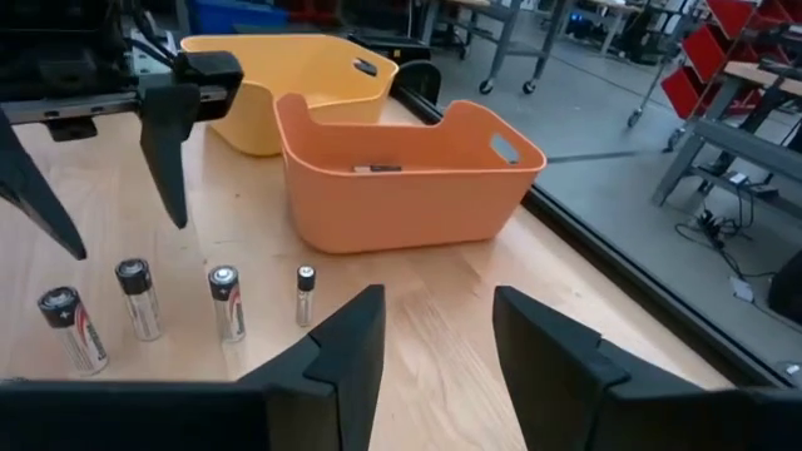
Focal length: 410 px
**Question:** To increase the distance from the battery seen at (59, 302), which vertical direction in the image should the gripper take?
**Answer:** Up.

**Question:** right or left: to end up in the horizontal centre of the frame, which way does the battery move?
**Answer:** Right.

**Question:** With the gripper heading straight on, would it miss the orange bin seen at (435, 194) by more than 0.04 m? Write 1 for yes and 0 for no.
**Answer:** 0

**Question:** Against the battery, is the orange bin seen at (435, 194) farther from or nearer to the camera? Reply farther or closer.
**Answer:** Farther.

